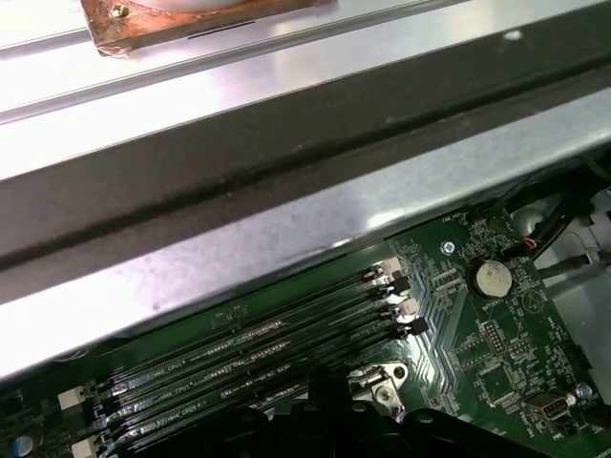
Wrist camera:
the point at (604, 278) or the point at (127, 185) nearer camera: The point at (127, 185).
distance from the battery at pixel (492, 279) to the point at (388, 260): 62 mm.
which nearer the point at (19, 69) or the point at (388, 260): The point at (388, 260).
